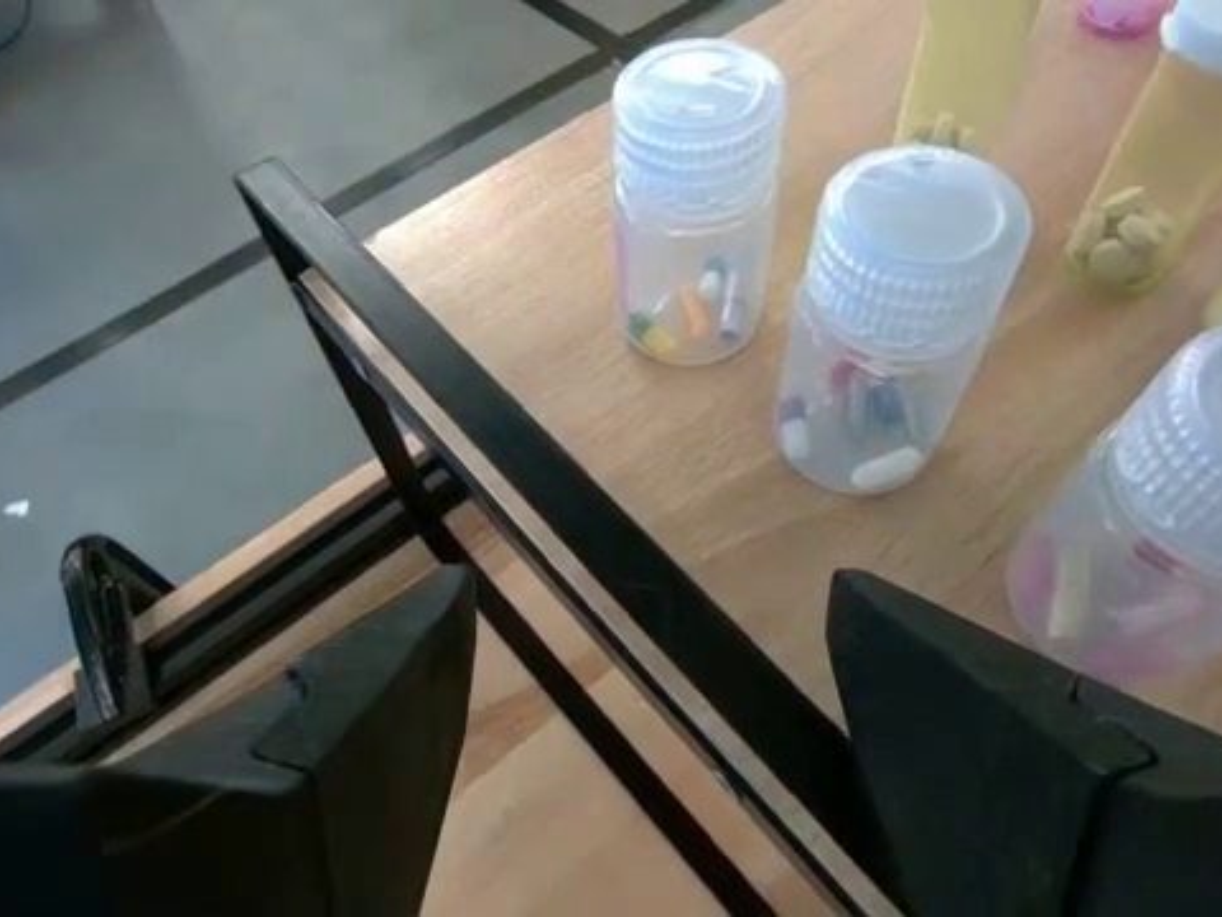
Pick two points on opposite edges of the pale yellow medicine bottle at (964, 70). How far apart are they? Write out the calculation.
True size ≈ 2.6 cm
Edges: (914, 59), (1021, 83)
Size in the image = √((1021 - 914)² + (83 - 59)²) = 110 px
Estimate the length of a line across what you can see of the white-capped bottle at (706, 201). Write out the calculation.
True size ≈ 3.1 cm
Edges: (614, 201), (775, 201)
Size in the image = 775 - 614 = 161 px
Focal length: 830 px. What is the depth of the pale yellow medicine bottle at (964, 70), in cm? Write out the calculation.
Depth = focal length · true size / size in the image = 830 · 2.6 / 110 = 19.6 cm
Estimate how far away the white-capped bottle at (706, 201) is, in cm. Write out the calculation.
Depth = focal length · true size / size in the image = 830 · 3.1 / 161 = 16.0 cm
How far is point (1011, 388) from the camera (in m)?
0.181
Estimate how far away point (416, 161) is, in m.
1.736
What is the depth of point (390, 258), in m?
0.217
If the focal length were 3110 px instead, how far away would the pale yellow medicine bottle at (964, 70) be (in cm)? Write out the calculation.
Depth = focal length · true size / size in the image = 3110 · 2.6 / 110 = 73.5 cm
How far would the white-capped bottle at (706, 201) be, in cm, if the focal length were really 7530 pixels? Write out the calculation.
Depth = focal length · true size / size in the image = 7530 · 3.1 / 161 = 145.0 cm
